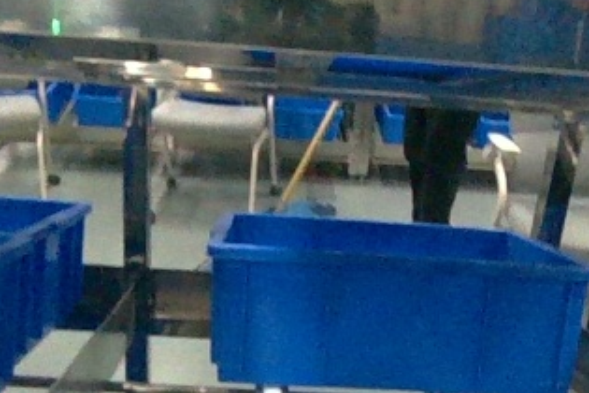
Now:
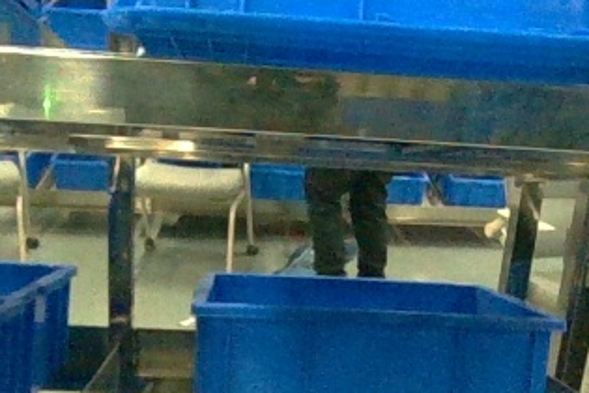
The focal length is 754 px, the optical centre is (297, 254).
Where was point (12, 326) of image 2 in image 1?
[21, 264]
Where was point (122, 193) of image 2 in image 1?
[137, 128]
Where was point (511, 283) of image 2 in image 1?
[545, 230]
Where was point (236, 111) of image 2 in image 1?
[250, 24]
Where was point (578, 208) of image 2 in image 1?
out of view
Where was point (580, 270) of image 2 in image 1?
out of view
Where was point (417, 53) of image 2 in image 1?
out of view
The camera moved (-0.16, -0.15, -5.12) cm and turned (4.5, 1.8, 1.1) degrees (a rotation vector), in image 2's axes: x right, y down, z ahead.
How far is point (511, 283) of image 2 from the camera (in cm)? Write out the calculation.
Same point in image 1: (545, 230)
Lens distortion: small
Without the rotation = (545, 230) rotated by (-4.5, -1.8, -1.1) degrees = (519, 285)
Shift in x = 519 − 511 = 8 px, too small to triangulate
Depth by eye ≈ 116.8 cm
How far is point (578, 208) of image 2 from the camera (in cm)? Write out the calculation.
Same point in image 1: out of view, so can't triangulate
Depth by eye ≈ 115.6 cm
